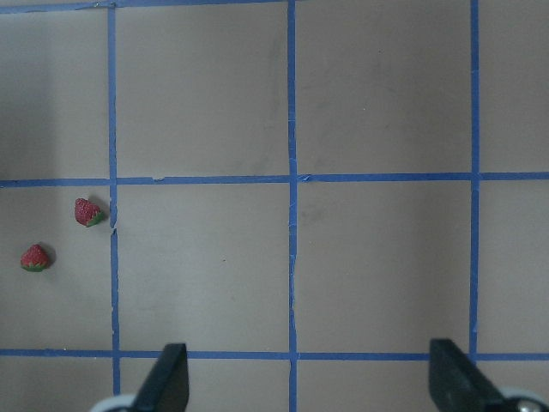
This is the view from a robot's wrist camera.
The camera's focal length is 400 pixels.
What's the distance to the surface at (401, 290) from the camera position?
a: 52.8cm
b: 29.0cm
a
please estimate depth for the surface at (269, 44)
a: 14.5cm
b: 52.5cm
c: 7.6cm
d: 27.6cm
b
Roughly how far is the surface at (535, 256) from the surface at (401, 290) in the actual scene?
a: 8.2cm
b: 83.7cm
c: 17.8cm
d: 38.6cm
c
